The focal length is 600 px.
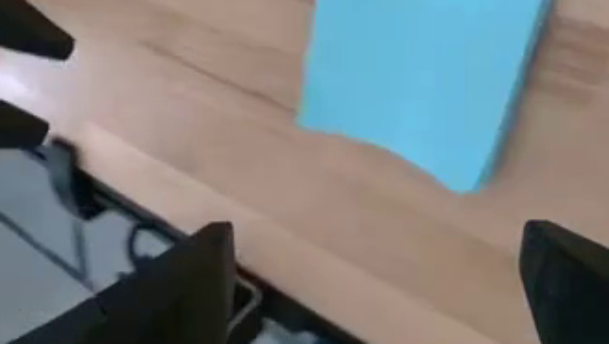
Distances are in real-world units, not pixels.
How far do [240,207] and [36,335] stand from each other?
0.829 ft

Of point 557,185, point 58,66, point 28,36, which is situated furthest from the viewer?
point 58,66

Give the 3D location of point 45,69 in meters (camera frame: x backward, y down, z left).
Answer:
(-0.378, -0.065, 0.163)

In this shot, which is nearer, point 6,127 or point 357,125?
point 6,127

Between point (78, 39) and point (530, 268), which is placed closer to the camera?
point (530, 268)

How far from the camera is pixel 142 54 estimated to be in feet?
1.028

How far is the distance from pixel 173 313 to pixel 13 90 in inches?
15.50

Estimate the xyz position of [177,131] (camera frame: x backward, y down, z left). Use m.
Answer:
(-0.323, -0.022, 0.068)

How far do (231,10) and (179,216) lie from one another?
0.470 ft

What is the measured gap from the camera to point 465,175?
0.210 m

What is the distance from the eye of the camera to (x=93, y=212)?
1.367 feet

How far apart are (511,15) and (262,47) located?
4.53 inches

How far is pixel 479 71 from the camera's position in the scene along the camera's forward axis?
194 millimetres

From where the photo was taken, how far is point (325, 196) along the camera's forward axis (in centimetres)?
27.8

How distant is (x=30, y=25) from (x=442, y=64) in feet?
0.414

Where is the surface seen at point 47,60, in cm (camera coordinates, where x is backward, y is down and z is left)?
(-37.3, -6.9, 16.0)

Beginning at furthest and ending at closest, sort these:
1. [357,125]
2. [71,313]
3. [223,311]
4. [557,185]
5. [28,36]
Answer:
[357,125]
[557,185]
[28,36]
[223,311]
[71,313]

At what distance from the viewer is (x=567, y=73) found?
189 mm

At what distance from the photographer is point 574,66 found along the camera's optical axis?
7.33 inches

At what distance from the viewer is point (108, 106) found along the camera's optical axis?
35.3cm

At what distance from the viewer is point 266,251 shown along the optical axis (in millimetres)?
323

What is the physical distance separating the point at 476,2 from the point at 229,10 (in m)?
0.118

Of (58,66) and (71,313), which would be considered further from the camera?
(58,66)
